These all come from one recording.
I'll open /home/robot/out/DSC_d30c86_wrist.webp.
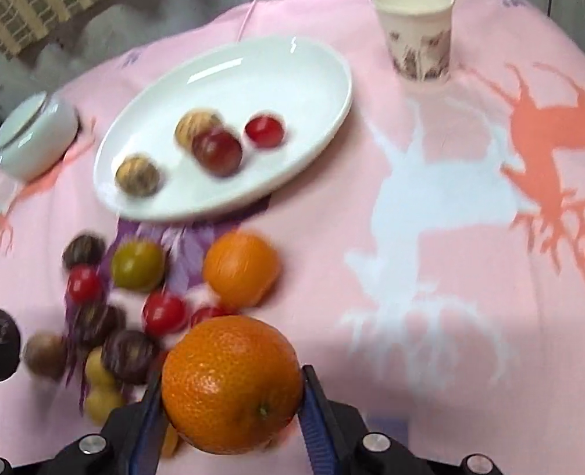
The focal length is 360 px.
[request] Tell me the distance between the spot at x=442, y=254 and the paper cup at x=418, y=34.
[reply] I get 0.178 m.
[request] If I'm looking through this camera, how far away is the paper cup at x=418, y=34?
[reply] Approximately 0.243 m.
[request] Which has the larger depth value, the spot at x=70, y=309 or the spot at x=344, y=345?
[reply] That would be the spot at x=70, y=309.
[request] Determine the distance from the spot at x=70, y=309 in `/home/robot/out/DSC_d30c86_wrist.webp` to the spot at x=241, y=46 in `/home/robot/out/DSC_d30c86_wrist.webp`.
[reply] It comes to 0.332 m.
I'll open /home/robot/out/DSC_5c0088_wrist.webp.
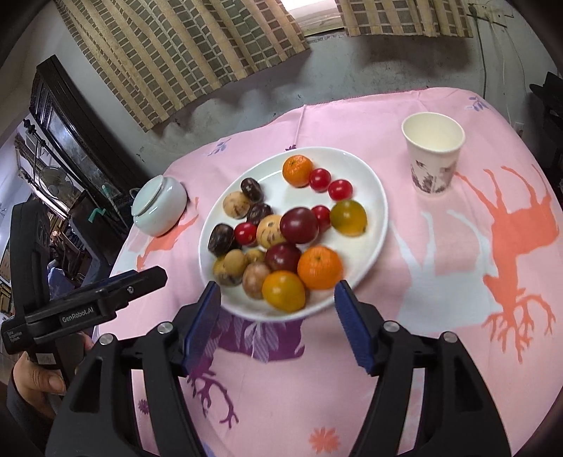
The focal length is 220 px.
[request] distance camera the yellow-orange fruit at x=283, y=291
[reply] Somewhere near 0.187 m.
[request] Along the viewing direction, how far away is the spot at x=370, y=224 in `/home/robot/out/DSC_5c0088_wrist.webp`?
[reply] 0.225 m.
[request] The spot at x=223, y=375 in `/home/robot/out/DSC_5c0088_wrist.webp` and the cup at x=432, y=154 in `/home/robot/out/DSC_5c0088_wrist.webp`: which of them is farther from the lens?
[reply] The spot at x=223, y=375 in `/home/robot/out/DSC_5c0088_wrist.webp`, I'd say.
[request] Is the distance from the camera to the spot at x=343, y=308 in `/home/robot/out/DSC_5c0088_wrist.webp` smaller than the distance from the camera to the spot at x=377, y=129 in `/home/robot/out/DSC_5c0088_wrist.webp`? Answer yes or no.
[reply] Yes.
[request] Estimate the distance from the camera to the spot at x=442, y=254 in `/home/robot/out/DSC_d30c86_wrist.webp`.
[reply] 0.205 m, roughly.
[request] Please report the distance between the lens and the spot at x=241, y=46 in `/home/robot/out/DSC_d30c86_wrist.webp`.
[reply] Somewhere near 0.370 m.
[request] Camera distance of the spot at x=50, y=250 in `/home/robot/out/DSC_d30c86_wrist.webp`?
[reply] Looks like 0.309 m.
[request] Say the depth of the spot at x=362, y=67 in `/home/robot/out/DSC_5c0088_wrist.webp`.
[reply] Roughly 0.614 m from the viewpoint.
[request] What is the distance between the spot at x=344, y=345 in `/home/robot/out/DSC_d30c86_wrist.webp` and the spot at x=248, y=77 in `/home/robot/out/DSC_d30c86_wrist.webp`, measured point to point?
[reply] It's about 0.299 m.
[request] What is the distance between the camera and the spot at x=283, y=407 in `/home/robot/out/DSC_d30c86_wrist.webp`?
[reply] Close to 0.095 m.
